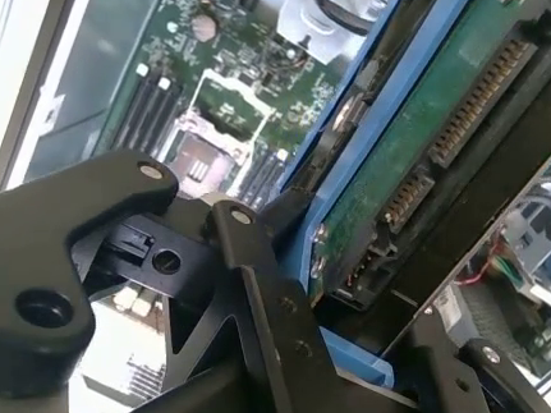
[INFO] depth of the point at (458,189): 10.4 cm.
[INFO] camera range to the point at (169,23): 45.1 cm.
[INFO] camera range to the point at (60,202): 9.0 cm.
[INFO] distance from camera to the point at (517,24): 9.6 cm.
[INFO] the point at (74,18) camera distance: 31.1 cm.
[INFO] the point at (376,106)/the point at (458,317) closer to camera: The point at (376,106).
